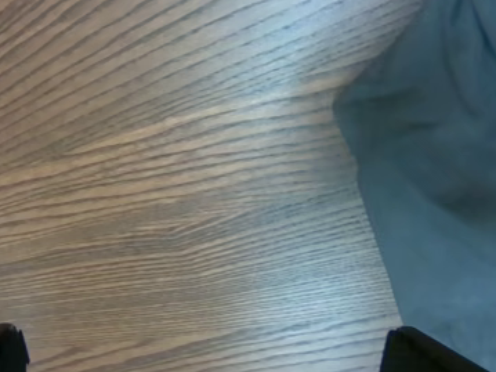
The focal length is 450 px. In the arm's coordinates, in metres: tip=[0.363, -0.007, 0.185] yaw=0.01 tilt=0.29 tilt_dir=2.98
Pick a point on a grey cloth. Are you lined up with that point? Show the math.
Grey cloth: pixel (493, 115)
Spot straight below the gripper: (297, 128)
Error right in the picture ≈ 0.095 m
Error up in the picture ≈ 0.019 m
Picture right, in the arm's axes = (cos(yaw), sin(yaw)) = (cos(0.01), sin(0.01)) = (1.000, 0.010)
Picture up, in the arm's axes = (-sin(yaw), cos(yaw)) = (-0.010, 1.000)
Move = error right × picture right + error up × picture up = 0.095 × (1.000, 0.010) + 0.019 × (-0.010, 1.000) = (0.095, 0.020) m
Goal = tip + move = (0.363, -0.007) + (0.095, 0.020) = (0.458, 0.013) m
Length of the move = √(0.095² + 0.020²) = 0.097 m
Lined up (within 0.02 m)? 0.097 ≥ 0.02, so no
